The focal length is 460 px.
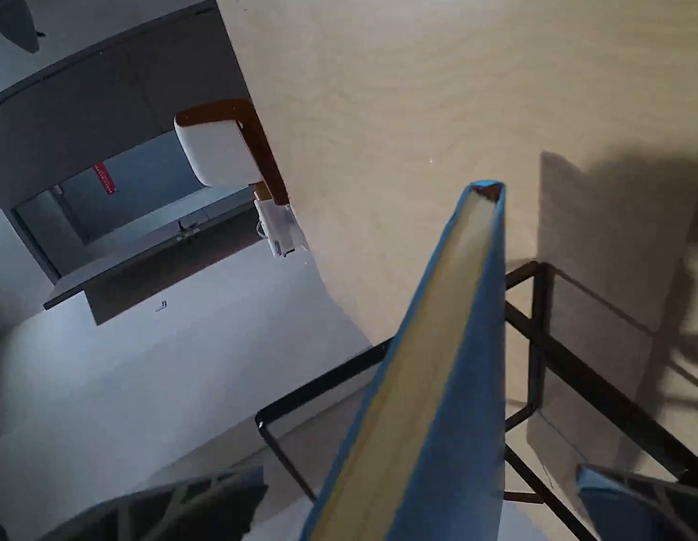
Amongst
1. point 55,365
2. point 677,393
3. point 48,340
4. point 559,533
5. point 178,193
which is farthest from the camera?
point 178,193

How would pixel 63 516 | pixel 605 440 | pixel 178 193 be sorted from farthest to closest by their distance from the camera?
1. pixel 178 193
2. pixel 63 516
3. pixel 605 440

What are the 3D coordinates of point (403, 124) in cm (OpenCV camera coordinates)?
(3.0, -8.4, 26.9)

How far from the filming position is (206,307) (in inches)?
116.10

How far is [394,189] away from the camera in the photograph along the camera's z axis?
31.9 centimetres

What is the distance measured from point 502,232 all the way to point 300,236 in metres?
2.488

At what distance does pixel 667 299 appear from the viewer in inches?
5.53

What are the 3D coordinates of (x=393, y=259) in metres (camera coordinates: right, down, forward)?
(0.035, -0.011, 0.385)

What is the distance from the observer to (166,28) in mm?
3420

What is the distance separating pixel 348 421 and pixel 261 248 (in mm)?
1838

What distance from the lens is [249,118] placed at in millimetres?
2280

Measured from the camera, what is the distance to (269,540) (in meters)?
1.484

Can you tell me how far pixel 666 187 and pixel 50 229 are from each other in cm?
606.4

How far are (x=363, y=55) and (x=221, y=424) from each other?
1722mm

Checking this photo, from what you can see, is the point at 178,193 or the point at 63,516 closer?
the point at 63,516

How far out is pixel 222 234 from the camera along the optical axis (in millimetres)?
3663

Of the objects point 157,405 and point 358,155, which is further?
point 157,405

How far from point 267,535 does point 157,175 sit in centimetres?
481.5

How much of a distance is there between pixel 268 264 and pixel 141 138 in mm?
1449

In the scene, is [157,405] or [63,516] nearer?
[63,516]

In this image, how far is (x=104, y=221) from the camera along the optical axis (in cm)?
541.7

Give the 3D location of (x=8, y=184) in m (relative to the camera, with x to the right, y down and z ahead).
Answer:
(-2.468, -0.659, 3.328)

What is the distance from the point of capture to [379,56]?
25.8cm
